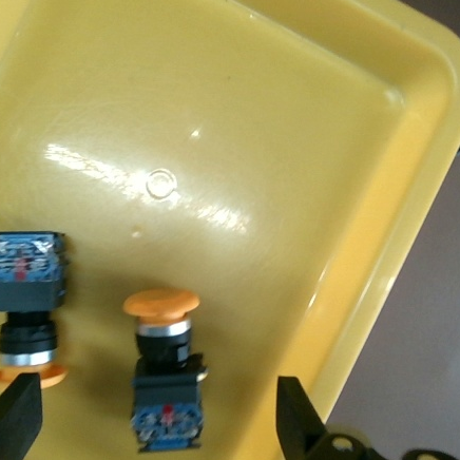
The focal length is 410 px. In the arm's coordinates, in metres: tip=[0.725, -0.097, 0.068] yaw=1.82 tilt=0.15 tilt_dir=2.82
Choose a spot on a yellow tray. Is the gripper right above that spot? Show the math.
Yellow tray: pixel (242, 144)
Spot straight below the gripper: (160, 357)
Gap right in the image ≈ 0.048 m
Gap up in the image ≈ 0.113 m
Image right, in the arm's axes = (cos(yaw), sin(yaw)) = (cos(1.82), sin(1.82)) = (-0.247, 0.969)
Image up, in the arm's axes = (-sin(yaw), cos(yaw)) = (-0.969, -0.247)
Move = gap right × image right + gap up × image up = 0.048 × (-0.247, 0.969) + 0.113 × (-0.969, -0.247) = (-0.121, 0.019) m
Goal = tip + move = (0.725, -0.097) + (-0.121, 0.019) = (0.604, -0.078) m
Distance to move = √((-0.121)² + 0.019²) = 0.122 m
Lined up (within 0.02 m)? 0.122 ≥ 0.02, so no
